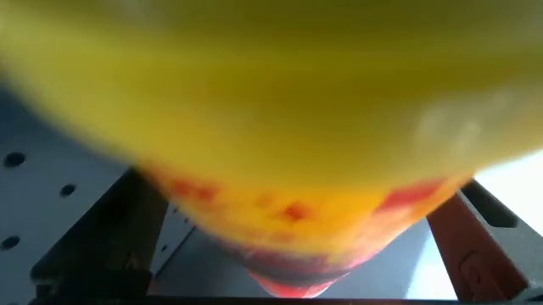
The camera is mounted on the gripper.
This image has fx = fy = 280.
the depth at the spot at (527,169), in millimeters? 243 mm
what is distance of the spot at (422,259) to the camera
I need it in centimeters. 20.2 cm
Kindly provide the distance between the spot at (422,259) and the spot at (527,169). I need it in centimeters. 13.6 cm
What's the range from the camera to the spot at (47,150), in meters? 0.102 m
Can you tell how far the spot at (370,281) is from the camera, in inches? 7.6 in
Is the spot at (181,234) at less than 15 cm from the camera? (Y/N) N
